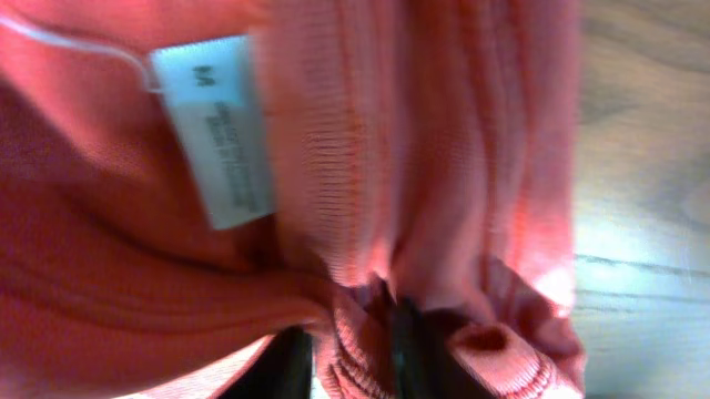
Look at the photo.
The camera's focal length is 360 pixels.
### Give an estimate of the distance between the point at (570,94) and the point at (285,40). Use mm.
~87 millimetres

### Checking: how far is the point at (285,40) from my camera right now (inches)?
~3.3 inches

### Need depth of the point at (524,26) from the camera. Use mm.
~97 millimetres

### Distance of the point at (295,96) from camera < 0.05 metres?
no

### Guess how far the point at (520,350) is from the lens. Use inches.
~4.5 inches

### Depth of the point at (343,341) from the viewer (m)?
~0.098 metres

